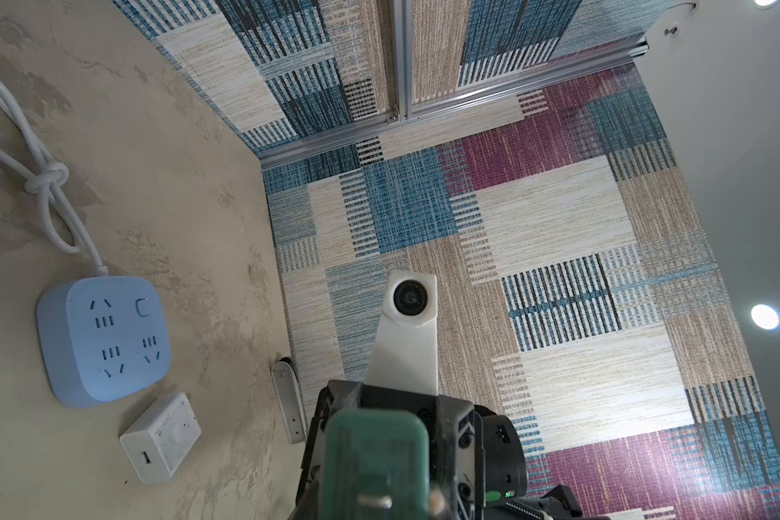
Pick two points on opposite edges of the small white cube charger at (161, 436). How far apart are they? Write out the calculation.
Real size: about 5.7 cm
Opposite edges: (140, 416), (184, 458)
Size in the image = sqrt((184 - 140)^2 + (458 - 416)^2) = 61 px
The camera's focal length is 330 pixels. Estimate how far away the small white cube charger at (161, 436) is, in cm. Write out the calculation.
Distance = focal length * real size / size in the image = 330 * 5.7 / 61 = 30.8 cm
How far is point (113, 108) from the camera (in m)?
0.376
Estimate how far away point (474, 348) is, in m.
0.735
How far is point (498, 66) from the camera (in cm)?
72.8
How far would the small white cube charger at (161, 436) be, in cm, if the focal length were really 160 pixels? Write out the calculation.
Distance = focal length * real size / size in the image = 160 * 5.7 / 61 = 15.0 cm
